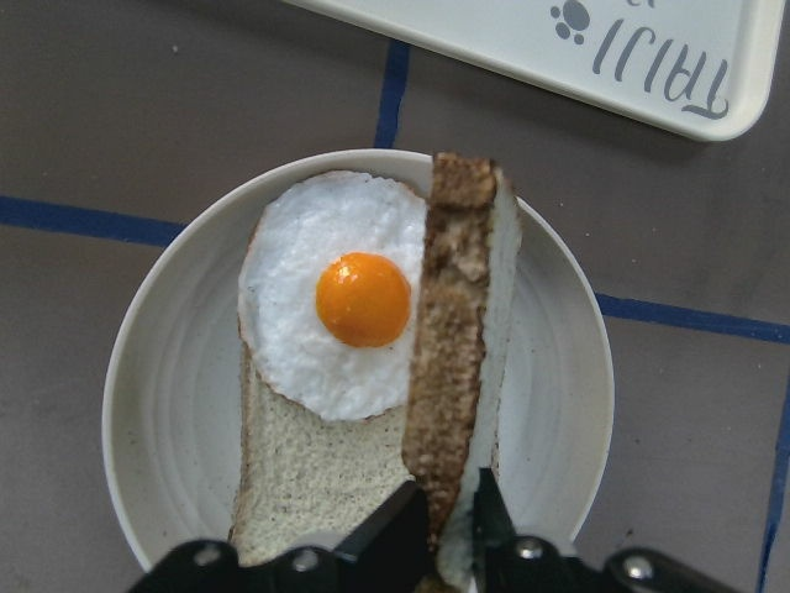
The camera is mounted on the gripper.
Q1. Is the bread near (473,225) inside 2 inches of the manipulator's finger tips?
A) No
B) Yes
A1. A

